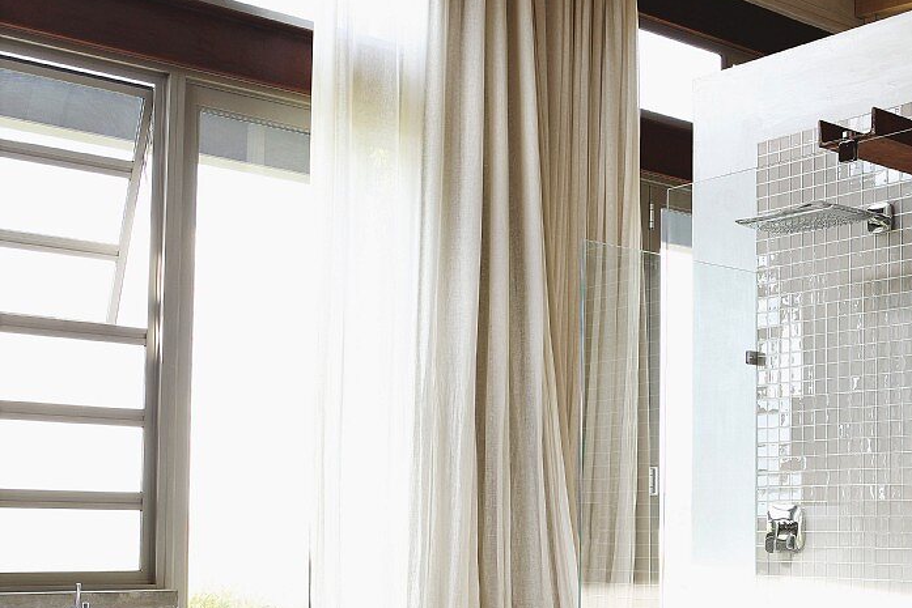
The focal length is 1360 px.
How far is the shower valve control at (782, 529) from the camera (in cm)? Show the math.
Opposite edges: (791, 504), (791, 554)
Physical span ≈ 11.7 cm
Span in pixels = 554 - 504 = 50 px
Depth = focal length * physical span / span in pixels = 1360 * 11.7 / 50 = 318.2 cm
